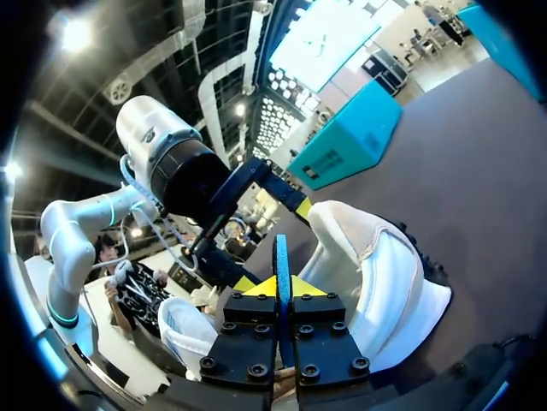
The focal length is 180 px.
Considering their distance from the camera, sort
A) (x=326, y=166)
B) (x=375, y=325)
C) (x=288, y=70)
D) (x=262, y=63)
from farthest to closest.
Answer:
(x=262, y=63) → (x=288, y=70) → (x=326, y=166) → (x=375, y=325)

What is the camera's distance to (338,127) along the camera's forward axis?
35.0 centimetres

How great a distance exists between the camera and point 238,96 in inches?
228.82

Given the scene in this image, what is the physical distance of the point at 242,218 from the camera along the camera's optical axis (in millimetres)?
3422

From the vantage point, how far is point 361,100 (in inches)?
14.64

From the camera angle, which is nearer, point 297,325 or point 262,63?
point 297,325

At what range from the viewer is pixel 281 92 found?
5.685 metres

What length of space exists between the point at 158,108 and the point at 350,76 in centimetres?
558.6

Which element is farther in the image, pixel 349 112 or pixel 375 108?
pixel 375 108

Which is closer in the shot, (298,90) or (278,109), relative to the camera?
(298,90)

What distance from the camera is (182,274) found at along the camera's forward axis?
409.9 centimetres

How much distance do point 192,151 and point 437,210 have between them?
255 millimetres

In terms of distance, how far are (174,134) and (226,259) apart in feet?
0.519

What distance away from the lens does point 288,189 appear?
7.36 inches

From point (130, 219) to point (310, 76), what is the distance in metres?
6.157

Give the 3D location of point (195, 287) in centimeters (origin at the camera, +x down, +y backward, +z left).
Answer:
(207.9, -413.8, 245.0)

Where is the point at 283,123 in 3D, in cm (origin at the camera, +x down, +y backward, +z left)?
(-340.9, -651.2, 8.7)

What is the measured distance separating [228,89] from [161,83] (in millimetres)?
2540

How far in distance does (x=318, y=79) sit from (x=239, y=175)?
175.5 cm

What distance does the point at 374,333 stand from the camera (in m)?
0.066

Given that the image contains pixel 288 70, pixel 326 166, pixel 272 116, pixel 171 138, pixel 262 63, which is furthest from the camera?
pixel 272 116

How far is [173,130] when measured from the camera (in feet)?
0.565

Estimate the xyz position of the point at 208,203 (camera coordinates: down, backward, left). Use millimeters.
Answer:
(-7, -174, 80)
